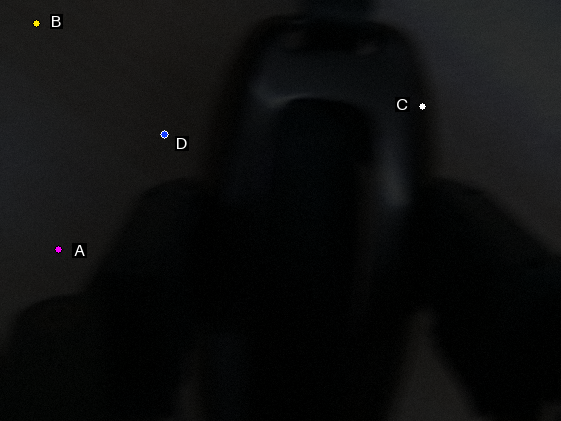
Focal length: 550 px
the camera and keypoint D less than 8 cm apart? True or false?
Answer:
False.
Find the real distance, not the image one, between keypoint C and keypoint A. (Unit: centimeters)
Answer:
10
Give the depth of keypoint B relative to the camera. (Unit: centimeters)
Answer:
12
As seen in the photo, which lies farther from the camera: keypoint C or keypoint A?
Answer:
keypoint A
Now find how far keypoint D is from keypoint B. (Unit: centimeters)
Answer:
4
